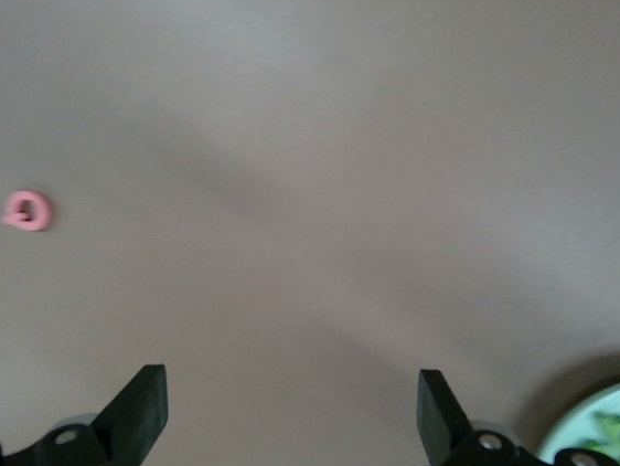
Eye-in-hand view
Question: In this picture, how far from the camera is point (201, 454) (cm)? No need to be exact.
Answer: 37

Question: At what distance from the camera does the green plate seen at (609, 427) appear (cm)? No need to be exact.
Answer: 30

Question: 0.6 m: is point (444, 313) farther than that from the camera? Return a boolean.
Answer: False

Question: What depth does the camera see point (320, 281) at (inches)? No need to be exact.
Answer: 13

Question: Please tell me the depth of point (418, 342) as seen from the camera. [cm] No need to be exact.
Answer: 33

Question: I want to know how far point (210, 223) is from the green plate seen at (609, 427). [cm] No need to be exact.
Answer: 33

